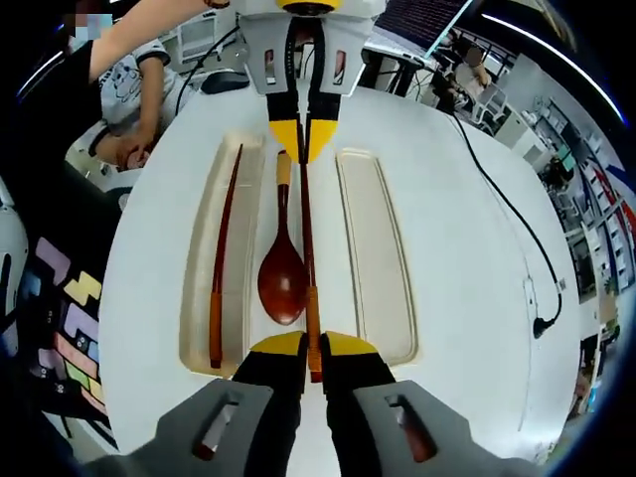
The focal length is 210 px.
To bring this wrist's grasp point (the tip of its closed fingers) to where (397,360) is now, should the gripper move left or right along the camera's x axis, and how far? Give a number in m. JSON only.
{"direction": "right", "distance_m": 0.058}

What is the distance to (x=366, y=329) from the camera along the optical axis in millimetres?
158

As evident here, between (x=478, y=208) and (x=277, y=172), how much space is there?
0.964ft

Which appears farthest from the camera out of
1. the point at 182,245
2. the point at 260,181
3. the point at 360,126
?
the point at 360,126

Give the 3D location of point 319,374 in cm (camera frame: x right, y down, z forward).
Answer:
(0.3, 8.4, 11.1)

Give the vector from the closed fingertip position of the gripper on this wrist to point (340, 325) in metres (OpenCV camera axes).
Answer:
(0.009, 0.014, 0.030)

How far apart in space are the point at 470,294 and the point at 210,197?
11.82 inches

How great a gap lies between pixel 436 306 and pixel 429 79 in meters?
2.047

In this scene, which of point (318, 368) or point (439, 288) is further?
point (439, 288)

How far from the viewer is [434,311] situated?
173 mm

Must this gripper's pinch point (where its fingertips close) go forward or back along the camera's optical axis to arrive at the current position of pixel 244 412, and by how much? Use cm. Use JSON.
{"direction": "back", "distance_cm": 8.3}

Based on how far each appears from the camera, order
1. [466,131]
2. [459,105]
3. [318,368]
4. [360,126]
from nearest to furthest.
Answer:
[318,368] → [360,126] → [466,131] → [459,105]

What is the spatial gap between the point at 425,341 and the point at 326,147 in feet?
0.797

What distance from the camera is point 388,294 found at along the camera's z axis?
17.4 centimetres

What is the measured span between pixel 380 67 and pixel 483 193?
2.111m

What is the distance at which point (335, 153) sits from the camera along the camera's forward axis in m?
0.244

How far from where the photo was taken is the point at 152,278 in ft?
0.485

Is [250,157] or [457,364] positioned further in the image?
[250,157]

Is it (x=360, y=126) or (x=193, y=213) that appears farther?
(x=360, y=126)

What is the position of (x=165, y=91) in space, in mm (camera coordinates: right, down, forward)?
(-456, -445, 397)

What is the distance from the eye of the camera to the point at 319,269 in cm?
17.6

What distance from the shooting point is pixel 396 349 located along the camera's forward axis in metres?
0.153

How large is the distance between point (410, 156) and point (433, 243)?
5.53 inches

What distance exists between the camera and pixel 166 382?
111mm

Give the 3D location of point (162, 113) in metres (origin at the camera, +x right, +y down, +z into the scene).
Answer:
(-0.443, -0.362, 0.409)

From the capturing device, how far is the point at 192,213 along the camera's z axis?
0.600 ft

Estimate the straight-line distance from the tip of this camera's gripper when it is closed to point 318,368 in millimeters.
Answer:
30
